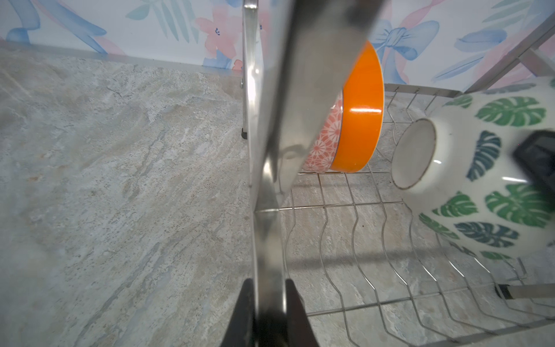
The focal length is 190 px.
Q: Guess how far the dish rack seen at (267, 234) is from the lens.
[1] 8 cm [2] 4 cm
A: [1] 8 cm
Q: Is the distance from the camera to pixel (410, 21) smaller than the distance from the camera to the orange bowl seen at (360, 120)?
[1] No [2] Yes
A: [1] No
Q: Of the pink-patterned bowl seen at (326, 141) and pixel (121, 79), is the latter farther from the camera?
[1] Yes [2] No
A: [1] Yes
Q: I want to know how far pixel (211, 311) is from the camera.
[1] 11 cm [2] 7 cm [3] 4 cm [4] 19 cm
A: [4] 19 cm
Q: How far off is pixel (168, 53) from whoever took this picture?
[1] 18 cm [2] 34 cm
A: [2] 34 cm
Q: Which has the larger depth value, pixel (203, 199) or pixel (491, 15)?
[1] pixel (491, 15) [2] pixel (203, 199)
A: [1] pixel (491, 15)
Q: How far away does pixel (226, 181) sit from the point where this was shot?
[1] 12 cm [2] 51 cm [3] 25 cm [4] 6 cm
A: [3] 25 cm
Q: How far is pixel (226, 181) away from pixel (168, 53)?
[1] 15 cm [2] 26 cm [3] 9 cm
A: [2] 26 cm
